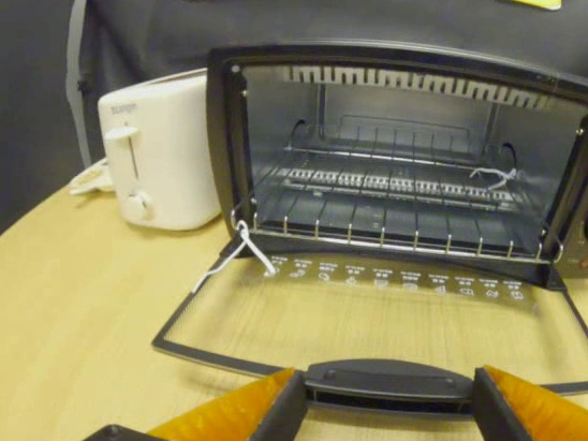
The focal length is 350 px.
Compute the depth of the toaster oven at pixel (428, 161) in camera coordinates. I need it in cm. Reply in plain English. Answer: Seen from the camera, the toaster oven at pixel (428, 161) lies at a depth of 41.3 cm.
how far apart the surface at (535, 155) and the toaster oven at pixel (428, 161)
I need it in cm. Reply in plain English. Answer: The surface at (535, 155) and the toaster oven at pixel (428, 161) are 16.9 cm apart.
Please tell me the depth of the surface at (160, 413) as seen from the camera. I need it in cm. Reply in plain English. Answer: From where the picture was taken, the surface at (160, 413) is about 16.7 cm away.
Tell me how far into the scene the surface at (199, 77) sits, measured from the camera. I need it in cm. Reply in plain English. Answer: Seen from the camera, the surface at (199, 77) lies at a depth of 27.5 cm.
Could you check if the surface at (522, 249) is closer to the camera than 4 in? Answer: No
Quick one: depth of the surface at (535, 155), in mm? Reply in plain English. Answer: The surface at (535, 155) appears at a camera distance of 250 mm.
